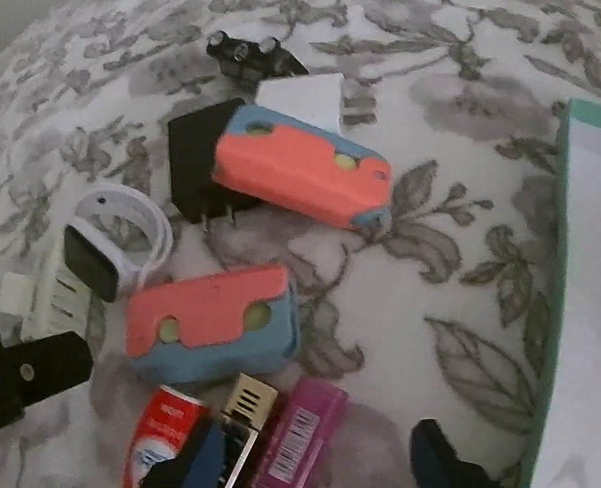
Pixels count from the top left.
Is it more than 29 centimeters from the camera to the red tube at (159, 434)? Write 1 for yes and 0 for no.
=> 0
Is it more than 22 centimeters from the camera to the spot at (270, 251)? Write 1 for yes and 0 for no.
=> 0
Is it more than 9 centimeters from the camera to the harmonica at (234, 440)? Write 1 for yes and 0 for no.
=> 1
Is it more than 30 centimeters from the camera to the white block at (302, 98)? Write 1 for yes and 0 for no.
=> 0
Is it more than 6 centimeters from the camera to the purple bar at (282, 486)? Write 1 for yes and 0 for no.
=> 1
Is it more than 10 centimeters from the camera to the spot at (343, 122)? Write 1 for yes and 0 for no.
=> 1
